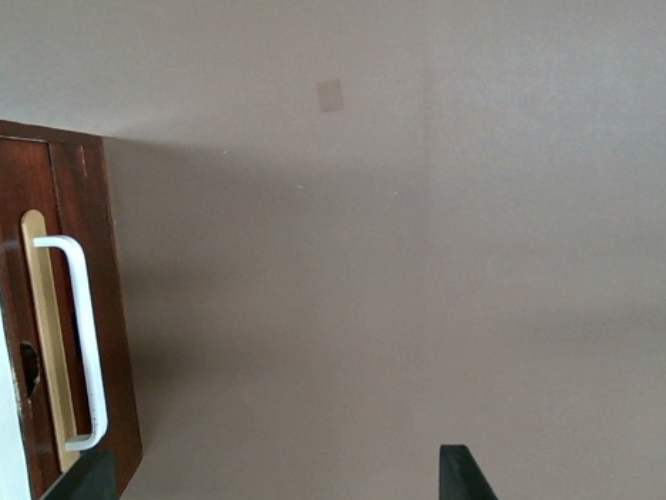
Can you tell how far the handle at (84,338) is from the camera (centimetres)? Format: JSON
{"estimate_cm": 41.6}

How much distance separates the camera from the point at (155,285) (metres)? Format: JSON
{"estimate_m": 0.567}

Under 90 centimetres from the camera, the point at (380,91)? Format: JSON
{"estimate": true}

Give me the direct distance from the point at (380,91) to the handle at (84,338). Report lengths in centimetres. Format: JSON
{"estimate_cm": 34.8}

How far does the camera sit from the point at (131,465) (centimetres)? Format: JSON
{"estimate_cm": 56.2}

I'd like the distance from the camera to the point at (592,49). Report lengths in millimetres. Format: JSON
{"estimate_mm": 540}

